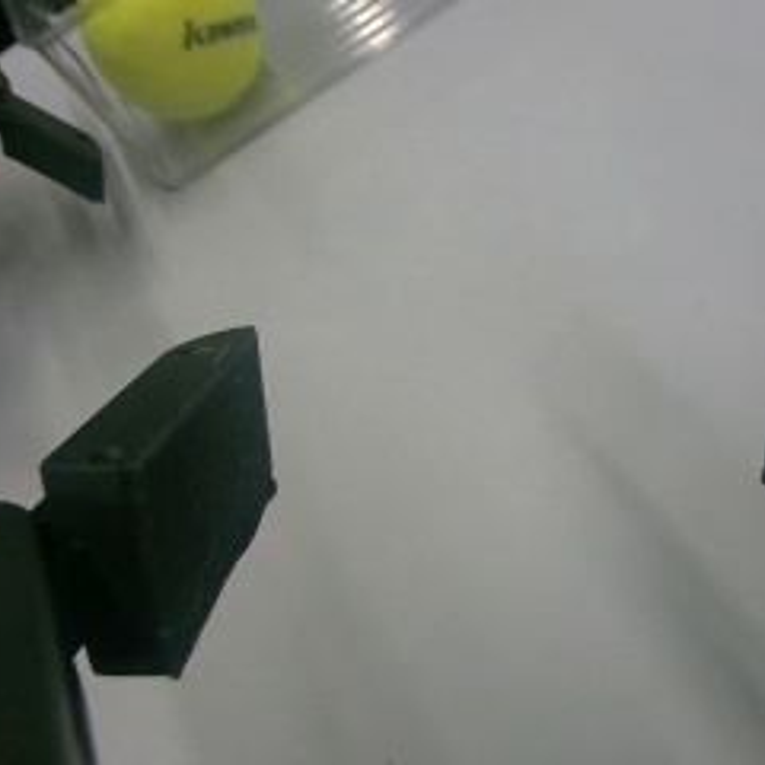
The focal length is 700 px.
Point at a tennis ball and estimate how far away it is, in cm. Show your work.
Pixel: (173, 49)
Edge pixels: (94, 60), (259, 60)
Apparent span = 259 - 94 = 165 px
Real span: about 6.1 cm
Distance from the camera = focal length * real span / apparent span = 700 * 6.1 / 165 = 25.9 cm
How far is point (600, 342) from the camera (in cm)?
19.3
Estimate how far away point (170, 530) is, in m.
0.073
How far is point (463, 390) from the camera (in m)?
0.198
